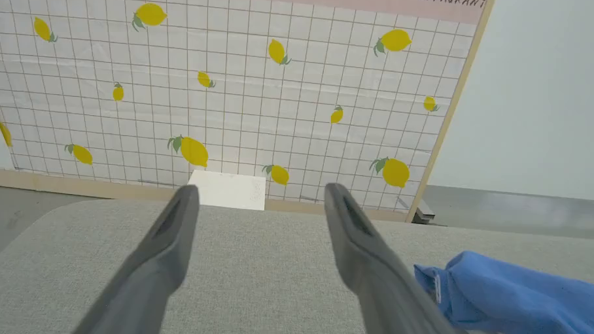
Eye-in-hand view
Is the distance from the camera to the garment near (x=538, y=321) greater than the distance to the surface at (x=292, y=319)? Write 1 for yes and 0 for no. 0
Where along the depth axis is the surface at (x=82, y=100), counting from the camera? A rough figure will do. 798 mm
Is the distance from the camera to the surface at (x=116, y=46) smaller than the distance from the camera to the surface at (x=415, y=153)? Write 1 for yes and 0 for no. 1
Need depth of the surface at (x=66, y=148) from the camera. A rough figure will do. 860 mm
Let me know the depth of the surface at (x=201, y=174). A rough figure will do. 920 mm
Judge whether the surface at (x=57, y=22) lies more than 410 mm away from the camera. Write 1 for yes and 0 for no. 1
